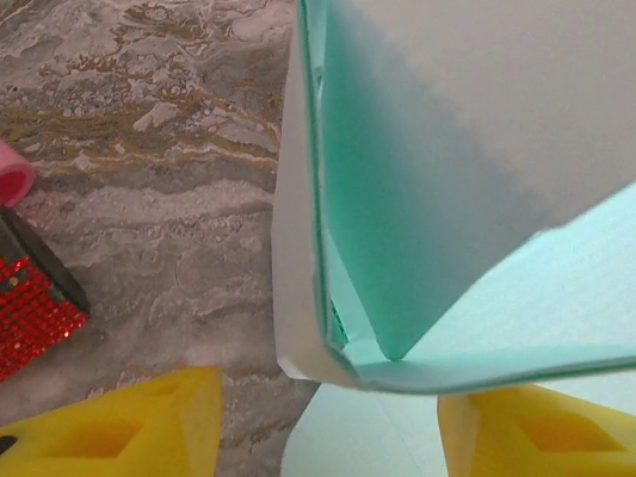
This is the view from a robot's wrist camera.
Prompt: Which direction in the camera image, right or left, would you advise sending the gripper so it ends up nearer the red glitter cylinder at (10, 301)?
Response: Left.

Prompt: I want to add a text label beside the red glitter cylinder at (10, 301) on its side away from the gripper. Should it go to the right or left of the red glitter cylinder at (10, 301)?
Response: Left.

